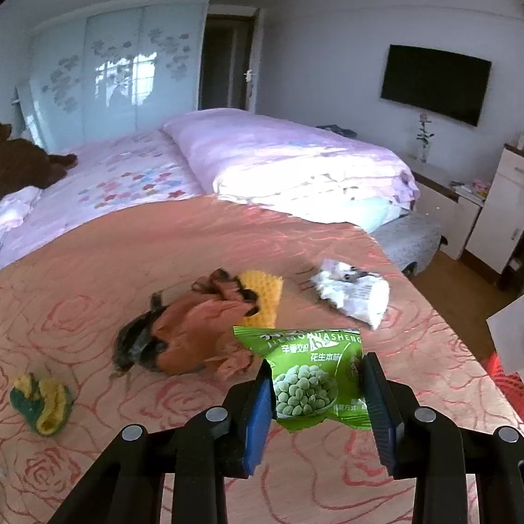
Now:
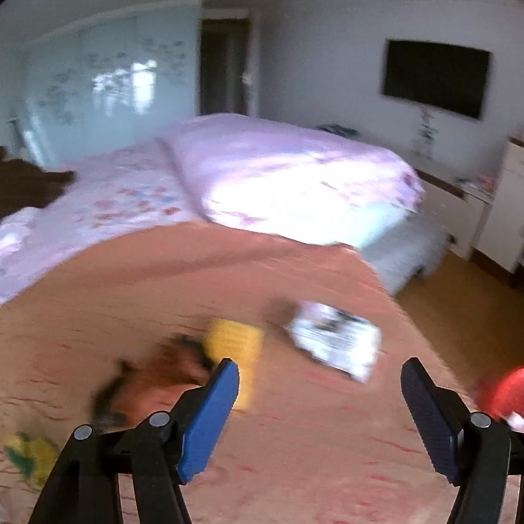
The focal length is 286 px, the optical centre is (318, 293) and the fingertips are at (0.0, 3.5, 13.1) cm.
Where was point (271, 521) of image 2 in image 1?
[299, 453]
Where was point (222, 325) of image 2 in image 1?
[250, 274]
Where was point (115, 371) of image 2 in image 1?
[144, 310]
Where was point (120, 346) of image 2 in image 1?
[144, 293]
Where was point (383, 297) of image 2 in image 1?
[392, 267]
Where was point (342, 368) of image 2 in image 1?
[360, 317]
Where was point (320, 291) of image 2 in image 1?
[333, 257]
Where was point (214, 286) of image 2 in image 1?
[233, 249]
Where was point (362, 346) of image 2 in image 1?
[379, 296]
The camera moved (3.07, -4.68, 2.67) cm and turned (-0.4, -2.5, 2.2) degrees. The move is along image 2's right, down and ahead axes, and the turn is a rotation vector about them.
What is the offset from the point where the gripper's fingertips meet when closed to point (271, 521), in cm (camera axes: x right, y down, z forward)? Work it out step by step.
Same point in image 1: (299, 453)
Lens distortion: too large to triangulate
Depth by eye ≈ 14.5 cm
Right of the camera ≈ -3.2 cm
Down from the camera ≈ 15.4 cm
Offset = (right, down, depth) - fingertips = (-3.2, 15.4, 14.5) - (0.0, 3.5, 13.1) = (-3.2, 11.9, 1.4) cm
Between the fingers? no
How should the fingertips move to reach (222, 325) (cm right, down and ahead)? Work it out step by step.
Same point in image 1: (250, 274)
Lens distortion: small
Without the rotation = (250, 274) rotated by (0.4, 2.5, -2.2) degrees = (262, 275)
Parallax in y = 275 - 325 = -50 px
Pixels from centre = 275 - 293 = -18 px
Depth = (focal length · move down - pixels from centre · move ahead) / parallax = (286 · (-4.68) - (-18) · 2.67) / (-50) = (-1338.48 - (-48.06)) / (-50) = -1290.42 / (-50) = 25.8 cm
Right of the camera ≈ -9.0 cm
Down from the camera ≈ 3.1 cm
Offset = (right, down, depth) - fingertips = (-9.0, 3.1, 25.8) - (0.0, 3.5, 13.1) = (-9.0, -0.4, 12.7) cm
Between the fingers? no
